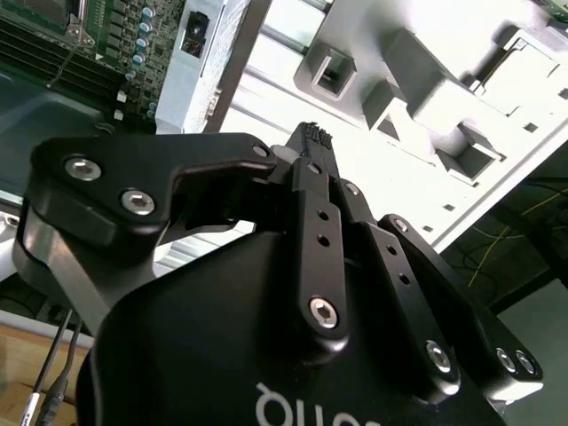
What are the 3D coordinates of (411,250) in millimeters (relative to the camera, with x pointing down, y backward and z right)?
(13, -120, 44)

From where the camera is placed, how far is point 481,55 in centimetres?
31.3

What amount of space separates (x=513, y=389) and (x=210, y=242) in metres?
0.43

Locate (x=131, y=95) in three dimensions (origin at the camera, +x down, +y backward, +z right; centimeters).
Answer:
(-11.1, -33.4, -14.4)

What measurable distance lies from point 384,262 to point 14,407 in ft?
4.48

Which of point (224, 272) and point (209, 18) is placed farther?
point (209, 18)

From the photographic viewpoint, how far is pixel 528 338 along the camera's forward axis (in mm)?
1631

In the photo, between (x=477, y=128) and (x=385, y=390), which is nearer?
(x=385, y=390)

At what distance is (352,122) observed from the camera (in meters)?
0.37

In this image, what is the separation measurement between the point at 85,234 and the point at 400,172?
379 mm

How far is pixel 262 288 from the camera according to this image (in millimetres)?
78

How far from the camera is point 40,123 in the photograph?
0.997ft

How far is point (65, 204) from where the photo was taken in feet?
0.23

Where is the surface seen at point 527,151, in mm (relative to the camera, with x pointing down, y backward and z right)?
(-66, -377, 266)

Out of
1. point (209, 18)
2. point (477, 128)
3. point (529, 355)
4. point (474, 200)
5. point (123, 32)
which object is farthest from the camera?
point (474, 200)

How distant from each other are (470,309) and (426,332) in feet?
0.10

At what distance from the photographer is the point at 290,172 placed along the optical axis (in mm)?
125

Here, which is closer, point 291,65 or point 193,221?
point 193,221

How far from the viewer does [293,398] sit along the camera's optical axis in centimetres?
6.1

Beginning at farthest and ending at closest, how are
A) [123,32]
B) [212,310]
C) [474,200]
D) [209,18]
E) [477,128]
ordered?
[474,200] → [477,128] → [123,32] → [209,18] → [212,310]

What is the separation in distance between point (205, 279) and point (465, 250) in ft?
5.62

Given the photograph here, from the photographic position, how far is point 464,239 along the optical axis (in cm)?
152.2
